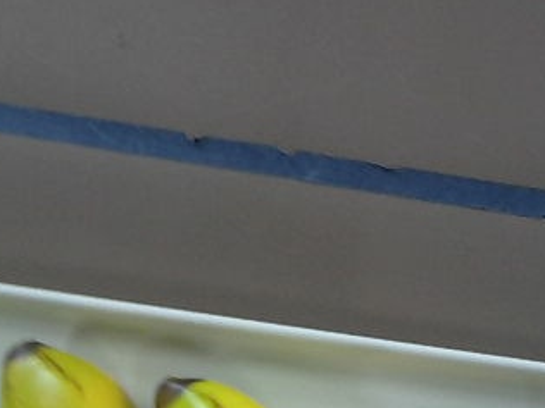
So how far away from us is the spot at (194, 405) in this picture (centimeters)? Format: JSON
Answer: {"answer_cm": 21.9}
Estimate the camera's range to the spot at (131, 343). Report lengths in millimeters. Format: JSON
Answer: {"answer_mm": 255}
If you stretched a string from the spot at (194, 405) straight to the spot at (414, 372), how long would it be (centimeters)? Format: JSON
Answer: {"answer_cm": 6.8}
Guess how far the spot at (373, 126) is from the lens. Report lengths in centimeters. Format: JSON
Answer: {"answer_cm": 26.2}
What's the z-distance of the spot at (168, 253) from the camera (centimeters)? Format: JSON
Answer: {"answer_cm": 26.1}
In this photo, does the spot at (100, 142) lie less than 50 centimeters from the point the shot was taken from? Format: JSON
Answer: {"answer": true}
